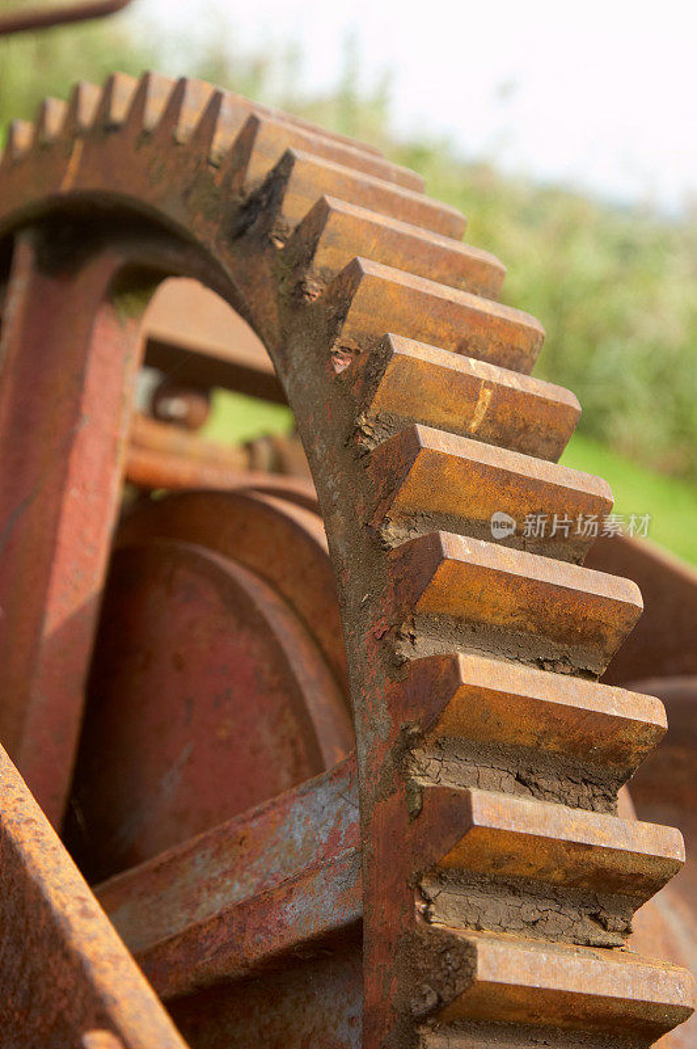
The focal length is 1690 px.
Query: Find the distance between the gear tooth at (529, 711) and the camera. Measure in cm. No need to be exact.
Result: 56
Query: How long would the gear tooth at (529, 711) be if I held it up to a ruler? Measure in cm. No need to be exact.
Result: 9
